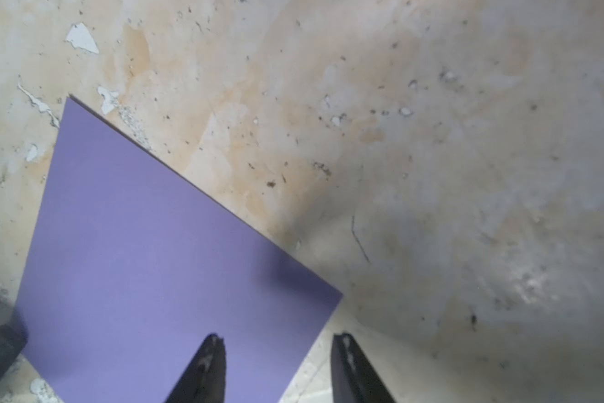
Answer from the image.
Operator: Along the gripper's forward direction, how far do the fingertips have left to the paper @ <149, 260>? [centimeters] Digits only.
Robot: 4.5
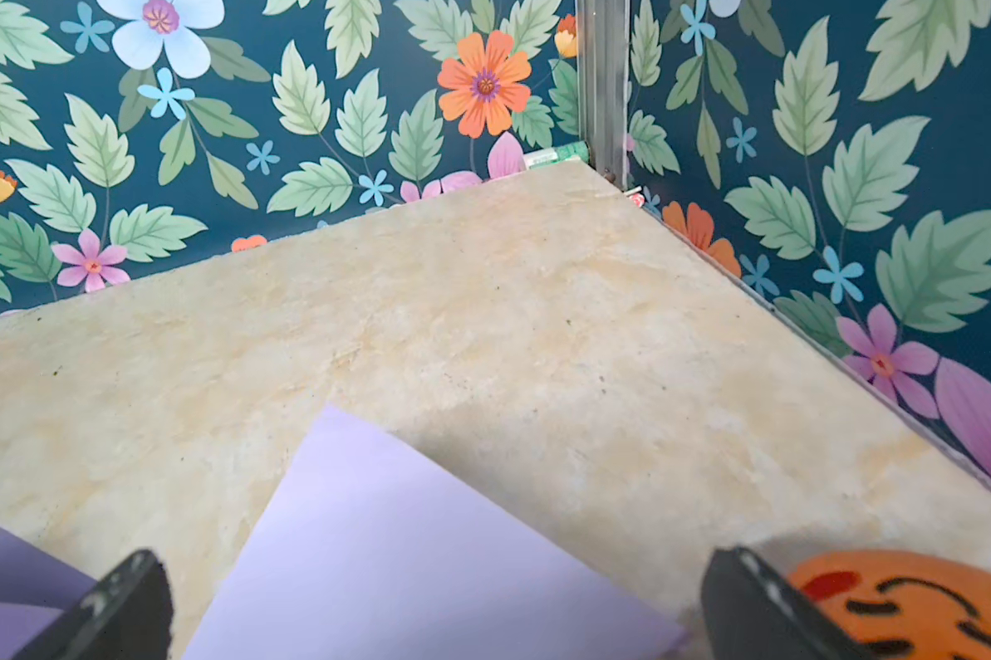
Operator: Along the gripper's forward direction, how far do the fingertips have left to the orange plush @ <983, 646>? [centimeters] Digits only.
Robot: 1.3
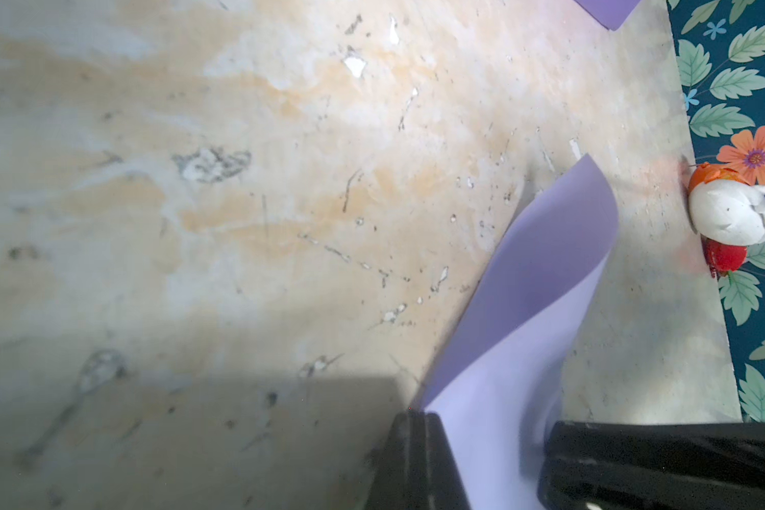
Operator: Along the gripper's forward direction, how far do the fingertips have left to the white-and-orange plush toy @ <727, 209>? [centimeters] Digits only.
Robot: 26.9
